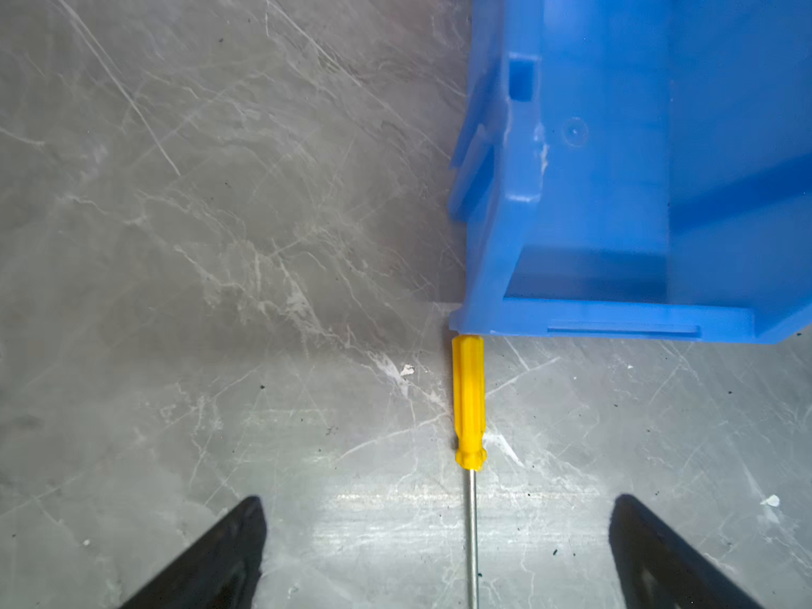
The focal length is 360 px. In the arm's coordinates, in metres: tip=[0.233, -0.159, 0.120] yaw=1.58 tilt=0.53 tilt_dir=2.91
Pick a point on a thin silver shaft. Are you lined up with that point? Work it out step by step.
Thin silver shaft: at (472, 499)
Going straight down, the gripper lands at: (413, 417)
Error right in the image ≈ 0.034 m
Error up in the image ≈ -0.043 m
Image right, in the arm's axes = (cos(yaw), sin(yaw)) = (cos(1.58), sin(1.58)) = (-0.009, 1.000)
Image up, in the arm's axes = (-sin(yaw), cos(yaw)) = (-1.000, -0.009)
Move = error right × image right + error up × image up = 0.034 × (-0.009, 1.000) + (-0.043) × (-1.000, -0.009) = (0.043, 0.034) m
New position = tip + move = (0.233, -0.159) + (0.043, 0.034) = (0.276, -0.125) m
Length of the move = √(0.043² + 0.034²) = 0.055 m
Lined up (within 0.02 m)? 0.055 ≥ 0.02, so no
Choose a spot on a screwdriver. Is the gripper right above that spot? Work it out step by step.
Screwdriver: at (469, 348)
Going straight down, the gripper lands at: (413, 417)
Error right in the image ≈ 0.030 m
Error up in the image ≈ 0.037 m
Image right, in the arm's axes = (cos(yaw), sin(yaw)) = (cos(1.58), sin(1.58)) = (-0.009, 1.000)
Image up, in the arm's axes = (-sin(yaw), cos(yaw)) = (-1.000, -0.009)
Move = error right × image right + error up × image up = 0.030 × (-0.009, 1.000) + 0.037 × (-1.000, -0.009) = (-0.037, 0.030) m
New position = tip + move = (0.233, -0.159) + (-0.037, 0.030) = (0.196, -0.129) m
Length of the move = √((-0.037)² + 0.030²) = 0.048 m
Lined up (within 0.02 m)? 0.048 ≥ 0.02, so no
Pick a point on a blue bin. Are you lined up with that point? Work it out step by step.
Blue bin: at (717, 206)
Going straight down, the gripper lands at: (413, 417)
Error right in the image ≈ 0.161 m
Error up in the image ≈ 0.109 m
Image right, in the arm's axes = (cos(yaw), sin(yaw)) = (cos(1.58), sin(1.58)) = (-0.009, 1.000)
Image up, in the arm's axes = (-sin(yaw), cos(yaw)) = (-1.000, -0.009)
Move = error right × image right + error up × image up = 0.161 × (-0.009, 1.000) + 0.109 × (-1.000, -0.009) = (-0.110, 0.160) m
New position = tip + move = (0.233, -0.159) + (-0.110, 0.160) = (0.123, 0.001) m
Length of the move = √((-0.110)² + 0.160²) = 0.194 m
Lined up (within 0.02 m)? 0.194 ≥ 0.02, so no
